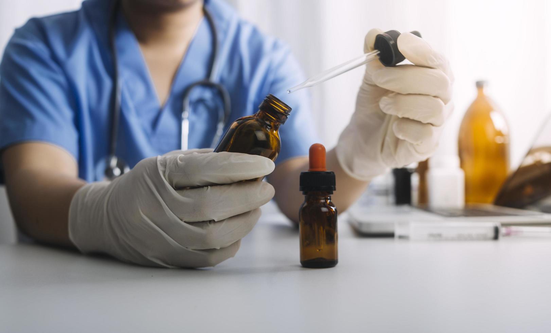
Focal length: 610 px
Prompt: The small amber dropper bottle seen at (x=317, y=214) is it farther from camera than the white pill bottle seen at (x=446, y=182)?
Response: nope

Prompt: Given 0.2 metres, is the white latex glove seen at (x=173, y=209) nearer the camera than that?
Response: nope

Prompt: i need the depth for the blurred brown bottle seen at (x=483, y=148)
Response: about 78.3 centimetres

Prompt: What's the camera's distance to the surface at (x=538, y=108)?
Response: about 88.3 centimetres

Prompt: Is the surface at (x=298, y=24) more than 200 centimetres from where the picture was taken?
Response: nope

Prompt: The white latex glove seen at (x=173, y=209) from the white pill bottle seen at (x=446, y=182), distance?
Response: about 45.3 centimetres

